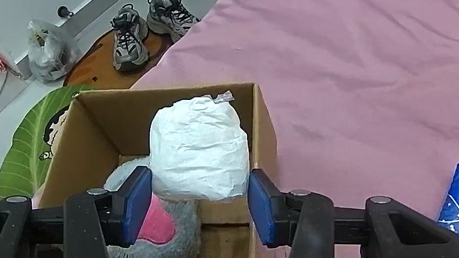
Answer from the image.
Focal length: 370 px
Prompt: Scanning the photo from its left edge to its right, does the centre come after or before the cardboard box at pixel 107,125?
Response: after

Prompt: Reading the photo right to left like a line of Arabic text, do you come to the cardboard box at pixel 107,125 before or after the photo's centre?
Response: after

